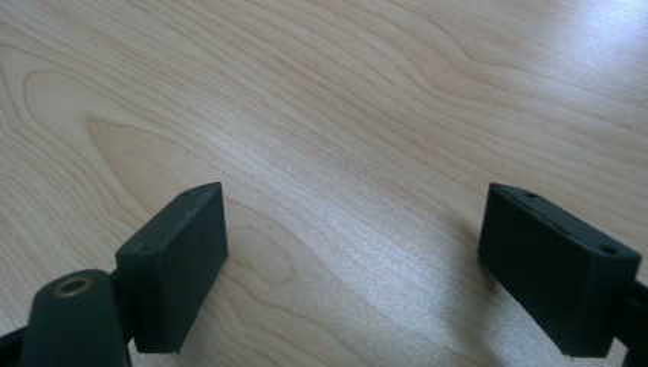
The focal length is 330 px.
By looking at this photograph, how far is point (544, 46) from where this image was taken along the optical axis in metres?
0.148

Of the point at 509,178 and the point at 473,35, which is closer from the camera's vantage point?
the point at 509,178

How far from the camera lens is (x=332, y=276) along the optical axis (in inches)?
3.90

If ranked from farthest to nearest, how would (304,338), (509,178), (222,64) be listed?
(222,64) > (509,178) > (304,338)

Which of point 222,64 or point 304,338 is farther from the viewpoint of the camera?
point 222,64

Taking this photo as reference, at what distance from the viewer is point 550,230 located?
0.067 meters

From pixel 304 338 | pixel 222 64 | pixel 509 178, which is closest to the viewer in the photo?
pixel 304 338

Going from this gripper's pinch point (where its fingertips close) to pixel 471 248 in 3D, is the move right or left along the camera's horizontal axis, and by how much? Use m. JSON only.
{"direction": "right", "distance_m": 0.037}

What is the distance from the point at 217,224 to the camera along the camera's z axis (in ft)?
0.277

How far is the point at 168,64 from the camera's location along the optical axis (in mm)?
143

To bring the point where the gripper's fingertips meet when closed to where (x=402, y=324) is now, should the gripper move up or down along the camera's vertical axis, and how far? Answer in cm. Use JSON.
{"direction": "down", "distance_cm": 3.3}

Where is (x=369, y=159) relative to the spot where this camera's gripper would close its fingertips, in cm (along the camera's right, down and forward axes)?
(0.7, -1.5, 0.7)

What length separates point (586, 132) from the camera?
0.409 feet

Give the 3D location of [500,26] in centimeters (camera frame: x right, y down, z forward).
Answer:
(8.3, -7.3, 15.4)

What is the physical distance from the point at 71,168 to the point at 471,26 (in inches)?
6.96

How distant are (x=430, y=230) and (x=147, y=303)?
81mm

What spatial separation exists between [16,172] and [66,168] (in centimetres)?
1.7

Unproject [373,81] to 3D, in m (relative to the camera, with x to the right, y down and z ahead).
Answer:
(0.021, -0.042, 0.137)

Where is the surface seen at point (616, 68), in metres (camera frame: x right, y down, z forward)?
(0.125, -0.049, 0.141)

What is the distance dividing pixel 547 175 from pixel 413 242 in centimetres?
5.6

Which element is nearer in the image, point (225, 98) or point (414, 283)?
point (414, 283)

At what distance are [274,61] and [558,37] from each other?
0.425ft

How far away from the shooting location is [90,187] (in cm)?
11.4

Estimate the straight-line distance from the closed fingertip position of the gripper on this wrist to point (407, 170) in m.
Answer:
0.024

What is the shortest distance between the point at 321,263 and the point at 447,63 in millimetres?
102

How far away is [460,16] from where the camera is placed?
0.158m

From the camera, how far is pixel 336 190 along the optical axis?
11.3 cm
